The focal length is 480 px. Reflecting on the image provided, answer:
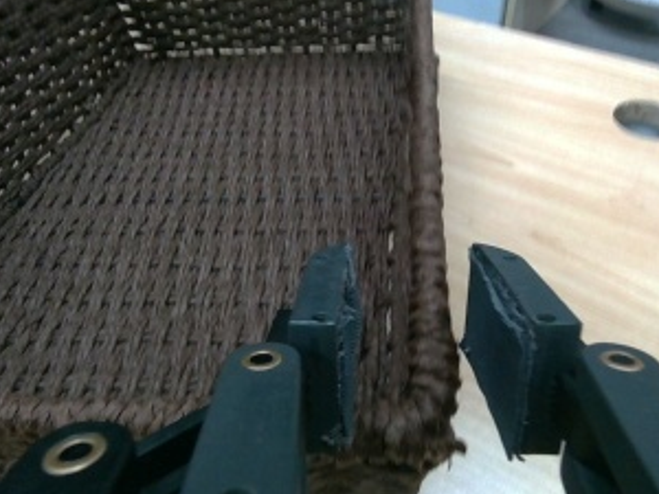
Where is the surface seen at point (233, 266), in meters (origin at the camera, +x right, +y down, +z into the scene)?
(-0.051, 0.011, 0.262)

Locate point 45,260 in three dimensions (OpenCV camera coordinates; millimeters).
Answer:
(-161, 8, 284)

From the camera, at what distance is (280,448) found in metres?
0.054

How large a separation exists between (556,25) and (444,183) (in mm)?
1690

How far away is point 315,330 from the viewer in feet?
0.247

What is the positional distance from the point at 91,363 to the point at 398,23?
0.324 meters

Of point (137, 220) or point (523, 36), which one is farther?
point (523, 36)

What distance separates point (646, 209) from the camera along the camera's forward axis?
0.276 m

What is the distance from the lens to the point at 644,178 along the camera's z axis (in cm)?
29.4

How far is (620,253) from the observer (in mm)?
257

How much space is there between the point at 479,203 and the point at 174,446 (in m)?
0.262

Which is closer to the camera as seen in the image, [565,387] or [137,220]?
[565,387]

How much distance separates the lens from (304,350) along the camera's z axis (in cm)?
7.6

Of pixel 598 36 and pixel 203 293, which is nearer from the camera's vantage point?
pixel 203 293

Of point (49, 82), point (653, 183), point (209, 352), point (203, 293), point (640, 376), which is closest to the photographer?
point (640, 376)

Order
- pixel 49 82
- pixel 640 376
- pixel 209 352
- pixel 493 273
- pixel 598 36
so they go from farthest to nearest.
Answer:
pixel 598 36, pixel 49 82, pixel 209 352, pixel 493 273, pixel 640 376

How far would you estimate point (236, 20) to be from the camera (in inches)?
15.60

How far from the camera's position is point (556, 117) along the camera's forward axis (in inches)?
13.68

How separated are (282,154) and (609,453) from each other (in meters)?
0.288

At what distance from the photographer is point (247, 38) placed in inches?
15.83

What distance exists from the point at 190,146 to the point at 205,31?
127 millimetres

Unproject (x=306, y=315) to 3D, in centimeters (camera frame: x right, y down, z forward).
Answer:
(-0.4, 1.1, 7.8)

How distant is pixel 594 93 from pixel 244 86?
0.277 m
